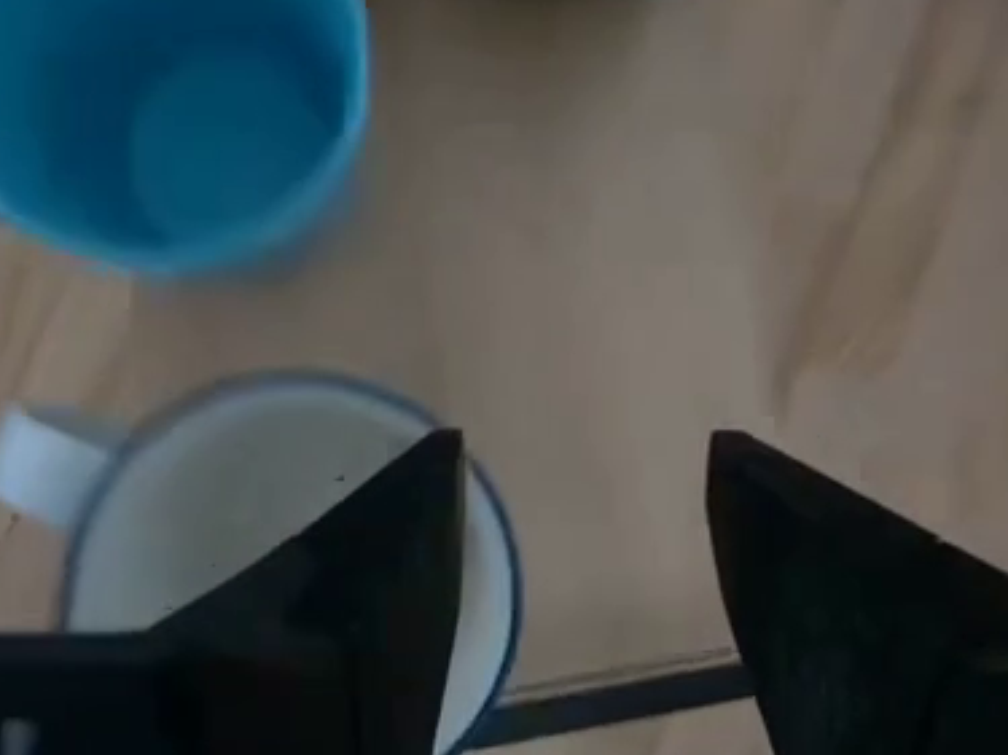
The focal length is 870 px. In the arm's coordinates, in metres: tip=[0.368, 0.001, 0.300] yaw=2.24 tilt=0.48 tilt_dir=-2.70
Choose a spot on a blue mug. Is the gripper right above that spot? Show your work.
Blue mug: at (143, 122)
Spot straight below the gripper: (498, 451)
Offset right in the image ≈ -0.104 m
Offset up in the image ≈ 0.095 m
Image right, in the arm's axes = (cos(yaw), sin(yaw)) = (cos(2.24), sin(2.24)) = (-0.620, 0.784)
Image up, in the arm's axes = (-sin(yaw), cos(yaw)) = (-0.784, -0.620)
Move = offset right × image right + offset up × image up = -0.104 × (-0.620, 0.784) + 0.095 × (-0.784, -0.620) = (-0.010, -0.140) m
Target = tip + move = (0.368, 0.001) + (-0.010, -0.140) = (0.358, -0.139) m
Distance to move = √((-0.010)² + (-0.140)²) = 0.140 m
Lined up (within 0.02 m)? 0.140 ≥ 0.02, so no
